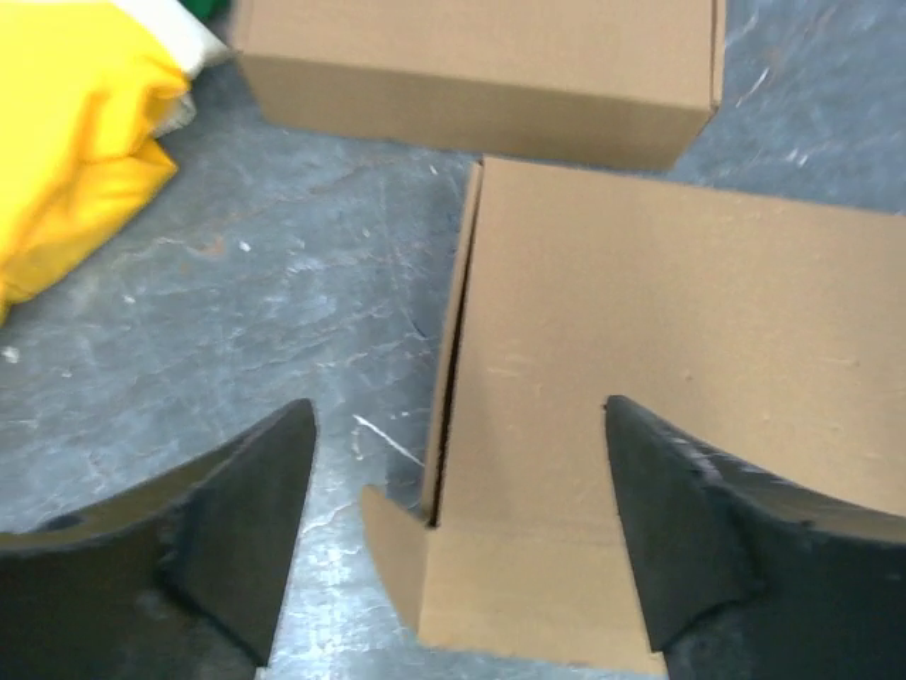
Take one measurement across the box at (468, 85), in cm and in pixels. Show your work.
Actual size ≈ 25.8 cm
Edges: (251, 85), (721, 85)
Size in the image = 721 - 251 = 470 px
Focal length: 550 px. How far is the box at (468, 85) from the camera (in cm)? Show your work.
Depth = focal length · actual size / size in the image = 550 · 25.8 / 470 = 30.2 cm
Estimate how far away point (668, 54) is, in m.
0.29
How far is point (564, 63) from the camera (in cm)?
29.1
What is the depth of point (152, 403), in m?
0.31
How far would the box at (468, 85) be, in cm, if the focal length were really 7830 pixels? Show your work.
Depth = focal length · actual size / size in the image = 7830 · 25.8 / 470 = 429.8 cm
